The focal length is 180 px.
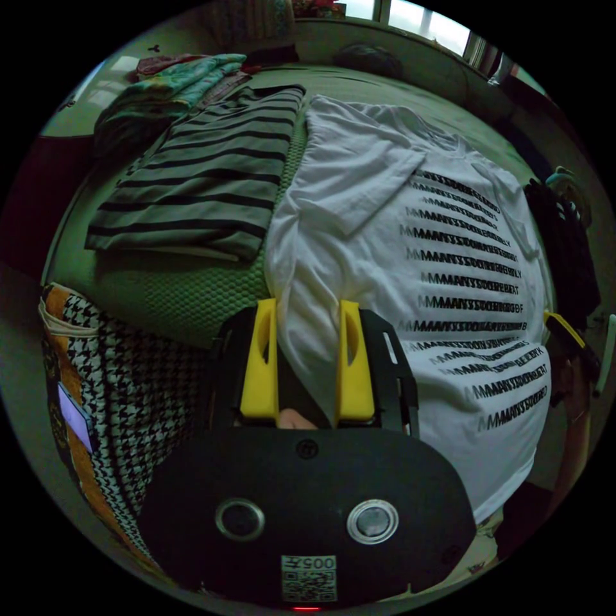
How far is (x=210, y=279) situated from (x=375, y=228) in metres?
0.20

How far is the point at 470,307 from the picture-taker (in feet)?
0.60

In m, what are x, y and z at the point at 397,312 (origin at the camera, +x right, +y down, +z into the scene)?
(0.097, -0.002, 0.187)

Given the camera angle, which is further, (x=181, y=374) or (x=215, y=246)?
(x=181, y=374)

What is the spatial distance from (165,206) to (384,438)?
296 mm

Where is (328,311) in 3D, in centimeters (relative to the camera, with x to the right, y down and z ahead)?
(1.8, -0.2, 17.7)

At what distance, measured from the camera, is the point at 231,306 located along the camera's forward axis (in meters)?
0.19

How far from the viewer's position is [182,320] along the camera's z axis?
0.642 feet

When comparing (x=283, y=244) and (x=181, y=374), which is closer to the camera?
(x=283, y=244)

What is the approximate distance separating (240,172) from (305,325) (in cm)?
20.7

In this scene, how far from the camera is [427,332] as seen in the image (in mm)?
187

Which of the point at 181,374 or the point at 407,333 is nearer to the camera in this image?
the point at 407,333

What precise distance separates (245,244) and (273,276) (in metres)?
0.05

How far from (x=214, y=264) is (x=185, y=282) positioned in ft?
0.14

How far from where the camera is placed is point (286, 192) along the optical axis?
184mm

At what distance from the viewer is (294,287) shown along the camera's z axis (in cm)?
18.2

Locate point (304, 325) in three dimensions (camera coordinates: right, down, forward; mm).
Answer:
(-6, 12, 177)

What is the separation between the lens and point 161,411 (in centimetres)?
32.1

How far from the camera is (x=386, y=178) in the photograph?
193 millimetres

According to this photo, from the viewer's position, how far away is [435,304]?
0.19 metres

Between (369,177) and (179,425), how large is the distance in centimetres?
68.0
